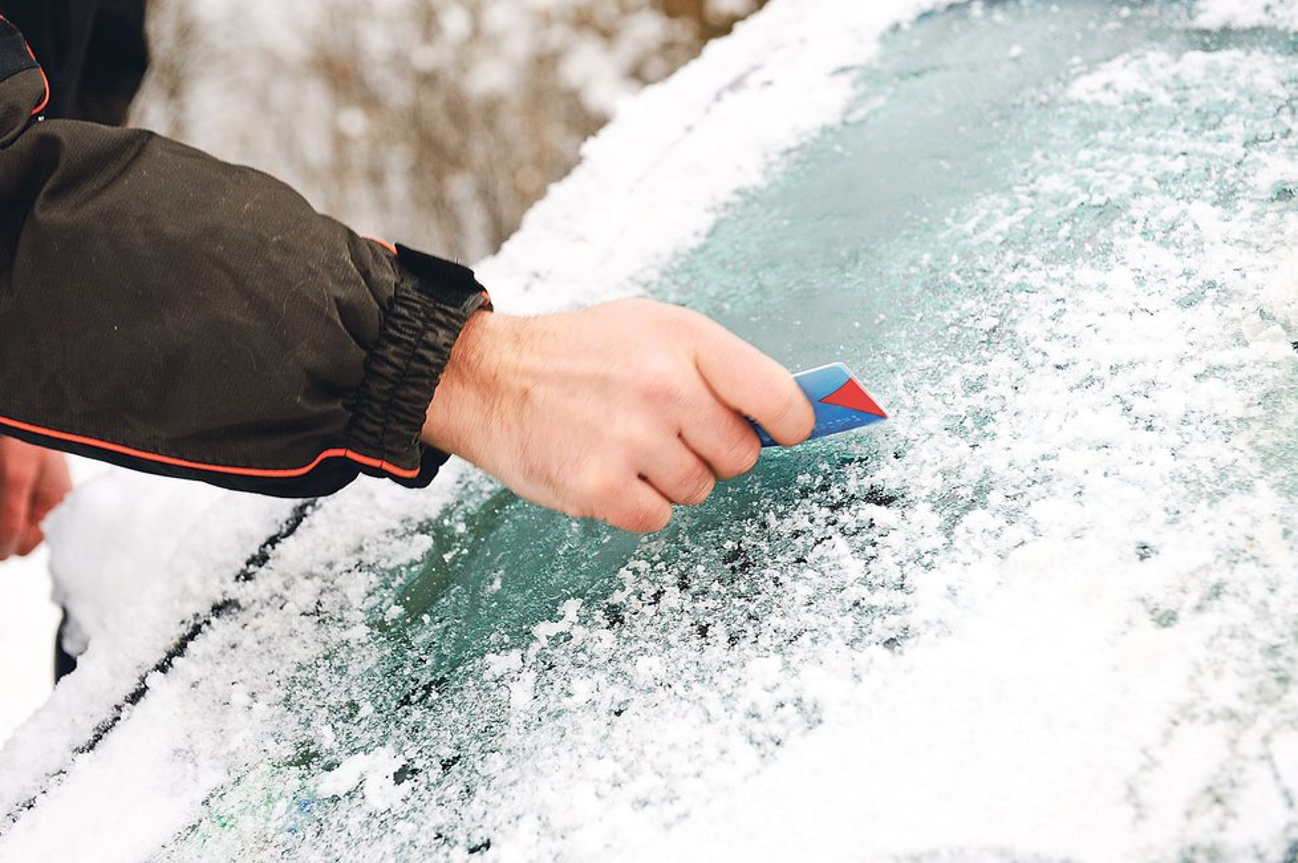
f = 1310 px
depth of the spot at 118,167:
52 centimeters.
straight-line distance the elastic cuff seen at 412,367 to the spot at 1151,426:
29 centimeters.
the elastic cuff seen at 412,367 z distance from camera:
53 centimeters.
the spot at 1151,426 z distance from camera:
50 centimeters.
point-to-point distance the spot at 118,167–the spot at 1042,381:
38 centimeters.
